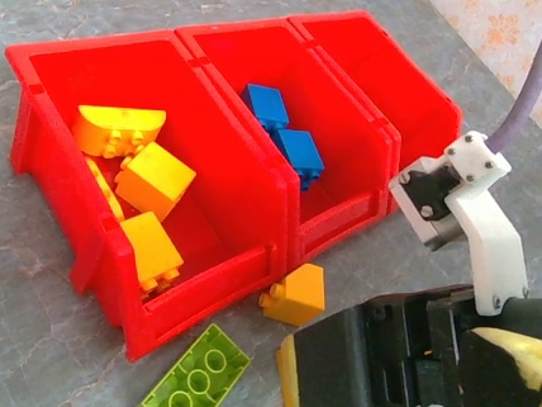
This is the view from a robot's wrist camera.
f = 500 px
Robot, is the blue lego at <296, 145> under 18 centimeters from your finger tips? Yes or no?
No.
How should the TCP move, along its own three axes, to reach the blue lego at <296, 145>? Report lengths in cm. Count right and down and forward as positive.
6.7, 8.2, 30.0
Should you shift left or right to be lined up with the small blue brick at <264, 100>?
right
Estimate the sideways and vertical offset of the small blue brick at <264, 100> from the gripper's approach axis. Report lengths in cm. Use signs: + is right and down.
4.2, 5.5
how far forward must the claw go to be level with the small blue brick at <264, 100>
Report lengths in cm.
33.1
